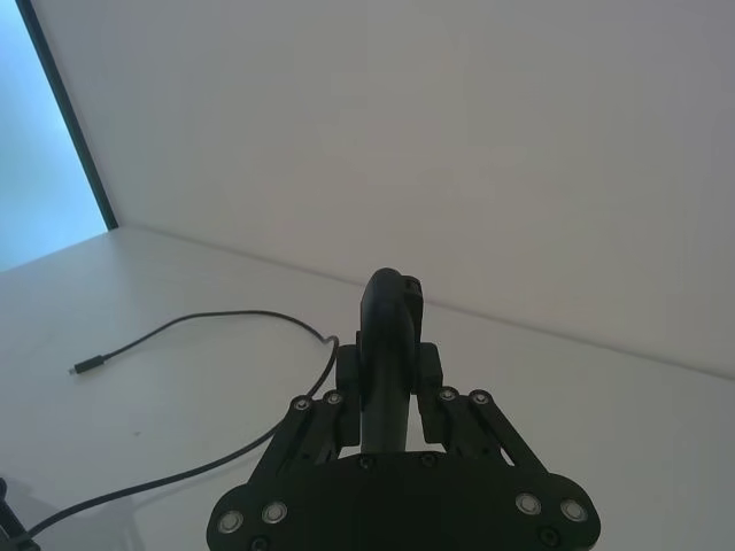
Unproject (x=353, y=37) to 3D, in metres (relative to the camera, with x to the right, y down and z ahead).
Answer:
(-0.018, -0.265, 0.499)

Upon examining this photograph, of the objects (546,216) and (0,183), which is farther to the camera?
(0,183)

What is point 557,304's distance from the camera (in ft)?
1.674

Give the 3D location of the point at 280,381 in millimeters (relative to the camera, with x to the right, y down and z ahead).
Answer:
(-96, 115, 487)

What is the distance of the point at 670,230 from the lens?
0.411m

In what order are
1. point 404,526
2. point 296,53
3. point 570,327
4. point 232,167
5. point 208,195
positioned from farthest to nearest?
point 208,195 > point 232,167 > point 296,53 > point 570,327 > point 404,526

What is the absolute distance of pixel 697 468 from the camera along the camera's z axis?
353mm

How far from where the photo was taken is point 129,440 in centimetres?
43.2

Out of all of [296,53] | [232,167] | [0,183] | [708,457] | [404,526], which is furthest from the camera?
[0,183]

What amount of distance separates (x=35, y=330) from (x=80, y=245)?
33.0cm

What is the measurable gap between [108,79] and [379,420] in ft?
2.923

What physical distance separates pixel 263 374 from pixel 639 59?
463 mm

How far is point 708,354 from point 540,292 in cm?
16.8

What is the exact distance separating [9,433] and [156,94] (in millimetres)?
544

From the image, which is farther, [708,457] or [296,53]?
[296,53]

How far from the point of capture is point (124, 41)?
725 mm

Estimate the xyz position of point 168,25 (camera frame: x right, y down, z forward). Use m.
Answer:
(-0.294, -0.365, 0.653)

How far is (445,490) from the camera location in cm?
10.6

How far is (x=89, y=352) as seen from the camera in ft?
1.842

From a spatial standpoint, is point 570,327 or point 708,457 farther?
point 570,327

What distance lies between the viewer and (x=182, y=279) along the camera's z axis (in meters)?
0.720

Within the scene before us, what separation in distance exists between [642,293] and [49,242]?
1118 millimetres

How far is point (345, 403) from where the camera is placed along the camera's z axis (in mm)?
152
